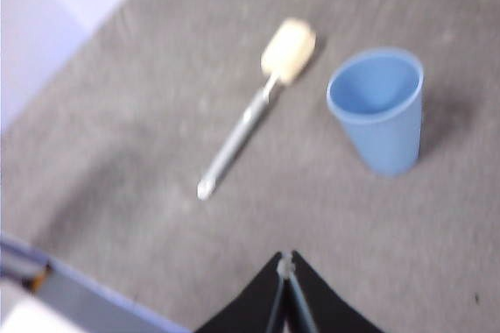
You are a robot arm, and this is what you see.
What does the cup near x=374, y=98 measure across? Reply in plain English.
Width-wise, the cup near x=374, y=98 comes in at 7.7cm.
